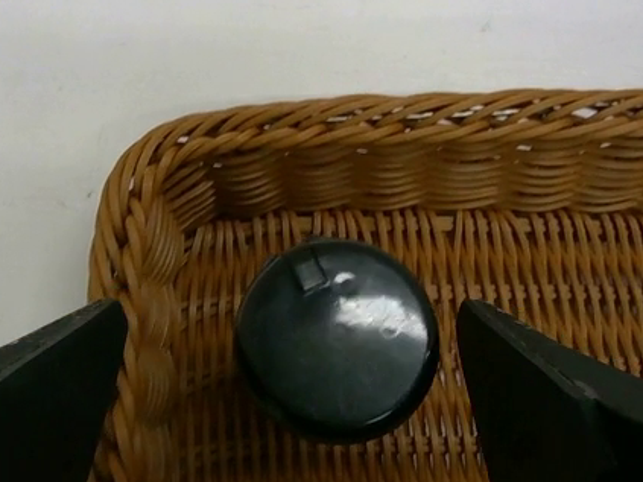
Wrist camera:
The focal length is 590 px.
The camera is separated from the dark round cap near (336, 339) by 11.6 cm.
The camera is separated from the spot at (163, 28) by 27.4 cm.
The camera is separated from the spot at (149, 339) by 17.8 cm.
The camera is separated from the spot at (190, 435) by 20.5 cm.
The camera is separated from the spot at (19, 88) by 25.8 cm.
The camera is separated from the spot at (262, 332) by 11.7 cm.
